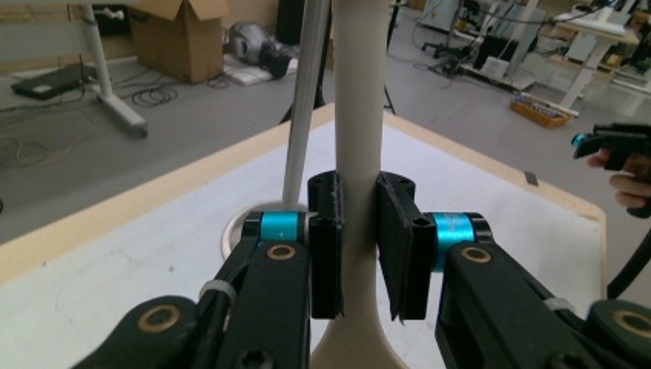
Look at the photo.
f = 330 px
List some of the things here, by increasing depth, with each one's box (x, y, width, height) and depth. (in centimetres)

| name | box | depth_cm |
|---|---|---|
| metal pole with base | [283, 0, 47, 209] | 27.4 |
| white desk | [0, 106, 605, 261] | 32.5 |
| white desk | [0, 0, 147, 137] | 140.4 |
| cardboard box | [129, 0, 101, 83] | 198.4 |
| orange tray | [510, 100, 61, 28] | 272.3 |
| cardboard box | [602, 54, 21, 14] | 393.5 |

